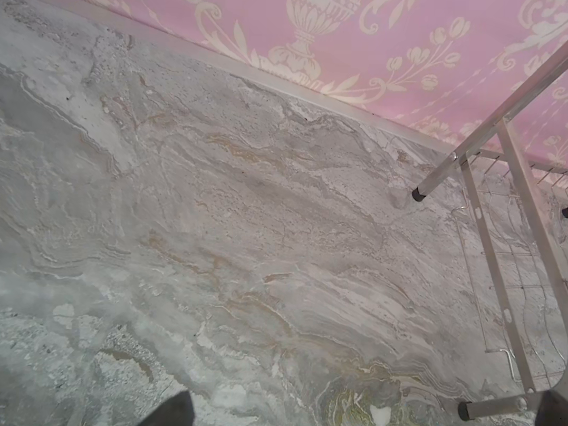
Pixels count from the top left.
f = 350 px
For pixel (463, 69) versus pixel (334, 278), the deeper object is pixel (463, 69).
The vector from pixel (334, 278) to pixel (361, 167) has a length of 13.8 cm.
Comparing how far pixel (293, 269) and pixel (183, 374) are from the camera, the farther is pixel (293, 269).
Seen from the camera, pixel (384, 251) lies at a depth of 37.6 cm.
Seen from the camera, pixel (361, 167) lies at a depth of 41.7 cm.
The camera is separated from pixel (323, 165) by 40.1 cm.
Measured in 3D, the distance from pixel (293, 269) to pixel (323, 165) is 12.1 cm.
